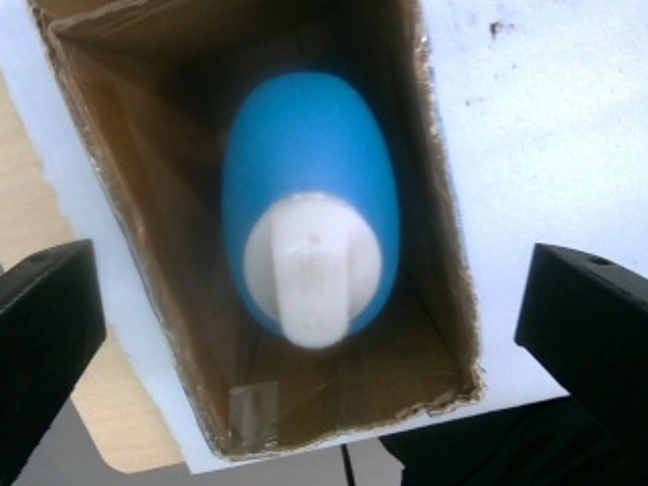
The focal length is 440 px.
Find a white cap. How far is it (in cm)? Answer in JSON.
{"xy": [310, 250], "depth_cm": 9.7}
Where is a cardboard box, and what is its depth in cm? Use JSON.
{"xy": [163, 112], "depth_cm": 19.3}
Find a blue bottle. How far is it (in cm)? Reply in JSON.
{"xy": [310, 211], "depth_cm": 10.3}
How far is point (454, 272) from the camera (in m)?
0.132
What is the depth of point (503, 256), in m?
0.291
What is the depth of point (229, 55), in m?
0.269
